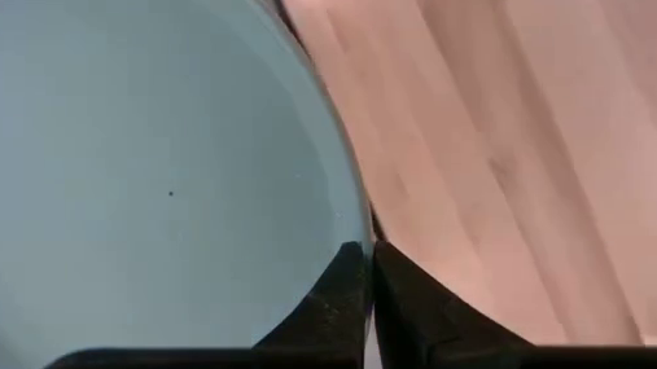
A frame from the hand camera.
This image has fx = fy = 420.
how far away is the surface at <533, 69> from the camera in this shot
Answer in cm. 22 centimetres
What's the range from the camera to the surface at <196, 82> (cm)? 12 centimetres
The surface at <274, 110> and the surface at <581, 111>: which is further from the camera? the surface at <581, 111>
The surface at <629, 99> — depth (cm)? 19 centimetres
